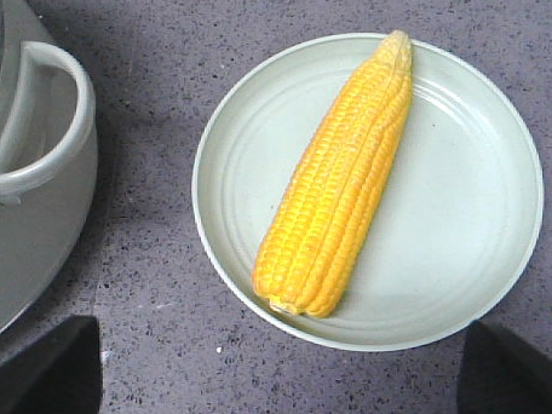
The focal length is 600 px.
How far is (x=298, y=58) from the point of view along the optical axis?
38.0cm

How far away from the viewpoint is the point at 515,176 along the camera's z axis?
343 millimetres

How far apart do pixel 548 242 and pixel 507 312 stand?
50 millimetres

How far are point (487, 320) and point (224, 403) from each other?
0.152 meters

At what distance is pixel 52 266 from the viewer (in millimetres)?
324

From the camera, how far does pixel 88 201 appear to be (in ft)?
1.123

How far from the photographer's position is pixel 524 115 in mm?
383

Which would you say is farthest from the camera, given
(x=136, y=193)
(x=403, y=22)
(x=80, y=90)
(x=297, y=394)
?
(x=403, y=22)

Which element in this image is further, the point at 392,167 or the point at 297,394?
the point at 392,167

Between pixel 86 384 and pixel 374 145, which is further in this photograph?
pixel 374 145

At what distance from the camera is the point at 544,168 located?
1.209 ft

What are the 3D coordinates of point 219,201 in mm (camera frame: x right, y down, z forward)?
(-33, -3, 354)

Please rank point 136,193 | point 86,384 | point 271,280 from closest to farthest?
point 86,384 < point 271,280 < point 136,193

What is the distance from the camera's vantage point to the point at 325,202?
31.0 cm

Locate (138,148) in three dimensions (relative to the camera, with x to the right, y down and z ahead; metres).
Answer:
(-0.089, -0.038, 0.395)

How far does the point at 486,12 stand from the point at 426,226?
0.553ft

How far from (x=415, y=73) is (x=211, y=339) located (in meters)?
0.204

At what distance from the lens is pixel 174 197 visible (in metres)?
0.379

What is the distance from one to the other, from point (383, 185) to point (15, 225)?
0.602 feet

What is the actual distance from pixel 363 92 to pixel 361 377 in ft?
0.510

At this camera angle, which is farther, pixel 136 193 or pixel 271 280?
pixel 136 193

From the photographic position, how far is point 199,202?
344 millimetres

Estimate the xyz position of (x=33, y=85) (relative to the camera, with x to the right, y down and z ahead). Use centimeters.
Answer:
(-10.6, -5.3, 26.9)
